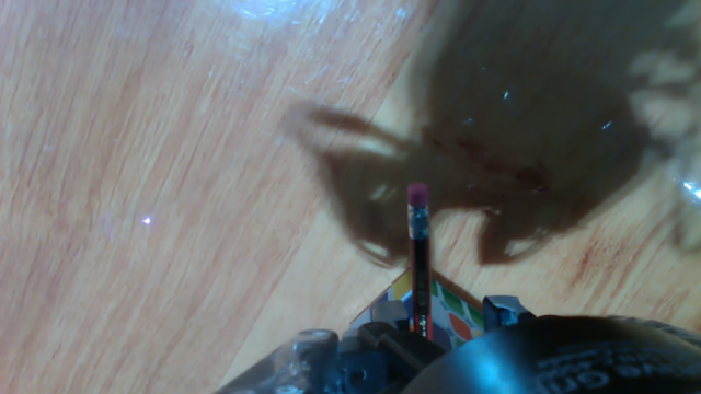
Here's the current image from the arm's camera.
From the lens, the spot at column 105, row 219 is about 24.6 cm away.
Between the spot at column 16, row 300 and the spot at column 355, row 66, the distance is 22.3 cm.
From the camera, the spot at column 16, row 300 is more distant than the spot at column 355, row 66 by 5.9 cm.
